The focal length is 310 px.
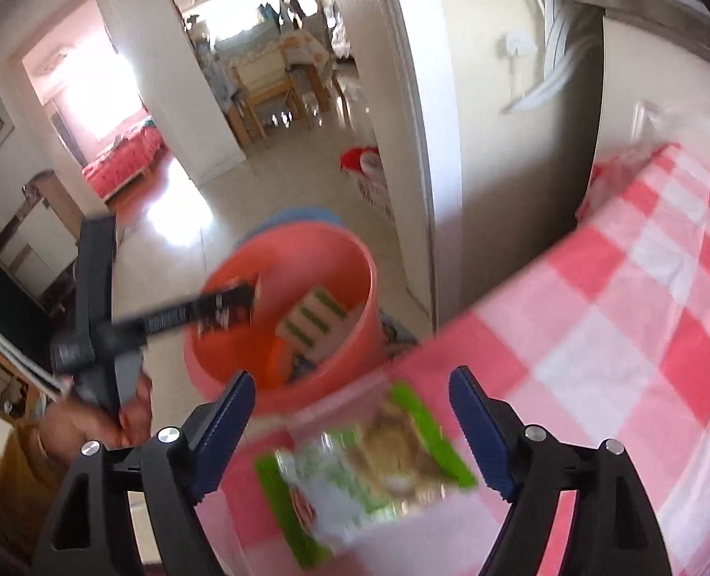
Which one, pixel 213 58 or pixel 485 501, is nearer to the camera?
pixel 485 501

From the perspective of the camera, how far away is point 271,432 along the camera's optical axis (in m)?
0.14

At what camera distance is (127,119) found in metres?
3.00

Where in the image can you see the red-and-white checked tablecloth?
(627, 325)

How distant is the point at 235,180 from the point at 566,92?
188.7cm

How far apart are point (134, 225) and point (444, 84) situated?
8.391 ft

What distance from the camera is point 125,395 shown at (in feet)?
0.55

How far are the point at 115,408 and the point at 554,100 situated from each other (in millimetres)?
687

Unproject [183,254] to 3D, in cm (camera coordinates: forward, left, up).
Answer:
(140.7, 90.3, 17.9)

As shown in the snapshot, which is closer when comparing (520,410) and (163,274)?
(520,410)

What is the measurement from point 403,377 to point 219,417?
3.53 inches

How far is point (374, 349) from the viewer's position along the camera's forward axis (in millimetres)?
292

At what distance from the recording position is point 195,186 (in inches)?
77.06

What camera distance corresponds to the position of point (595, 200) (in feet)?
1.21

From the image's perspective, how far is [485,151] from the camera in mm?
387

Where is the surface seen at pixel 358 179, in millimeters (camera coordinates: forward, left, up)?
(1094, -14, 410)

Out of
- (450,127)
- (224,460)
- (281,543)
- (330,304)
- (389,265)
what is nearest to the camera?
(224,460)

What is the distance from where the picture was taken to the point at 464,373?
0.10 meters

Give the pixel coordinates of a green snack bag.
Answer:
[370, 469]
